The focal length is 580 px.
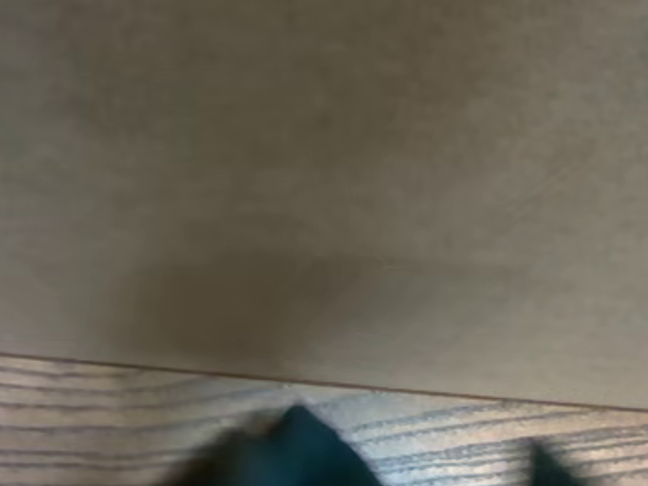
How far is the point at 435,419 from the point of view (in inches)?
9.94

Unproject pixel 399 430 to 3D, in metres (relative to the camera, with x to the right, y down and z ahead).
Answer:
(0.034, 0.082, 0.248)

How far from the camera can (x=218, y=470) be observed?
0.077m

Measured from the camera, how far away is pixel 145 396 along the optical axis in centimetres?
24.0

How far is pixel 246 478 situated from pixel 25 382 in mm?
185

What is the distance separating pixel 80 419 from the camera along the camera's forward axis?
9.12 inches

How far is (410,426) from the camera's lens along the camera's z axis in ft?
0.816

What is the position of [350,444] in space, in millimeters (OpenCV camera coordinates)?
(12, 86, 242)

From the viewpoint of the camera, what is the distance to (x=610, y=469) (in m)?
0.253

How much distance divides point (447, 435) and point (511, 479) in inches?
1.35

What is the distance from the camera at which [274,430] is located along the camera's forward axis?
9.41 inches

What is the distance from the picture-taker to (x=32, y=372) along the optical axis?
23.7 cm

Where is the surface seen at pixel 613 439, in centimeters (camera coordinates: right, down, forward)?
(14.0, 9.5, 26.0)

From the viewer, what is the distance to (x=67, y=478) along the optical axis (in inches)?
8.71
